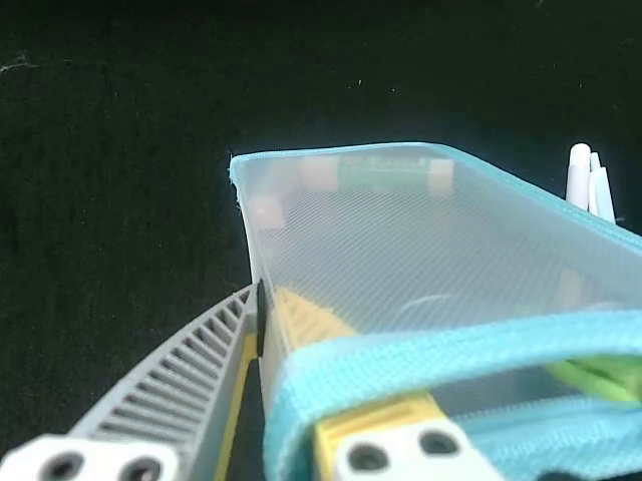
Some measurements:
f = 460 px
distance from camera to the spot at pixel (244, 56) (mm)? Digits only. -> 353
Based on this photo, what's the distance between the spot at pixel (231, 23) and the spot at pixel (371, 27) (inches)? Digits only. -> 4.3
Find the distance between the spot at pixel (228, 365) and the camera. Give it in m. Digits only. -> 0.102
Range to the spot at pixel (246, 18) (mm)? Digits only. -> 359
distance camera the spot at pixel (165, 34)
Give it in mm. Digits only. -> 359
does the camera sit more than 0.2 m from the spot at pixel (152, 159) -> yep
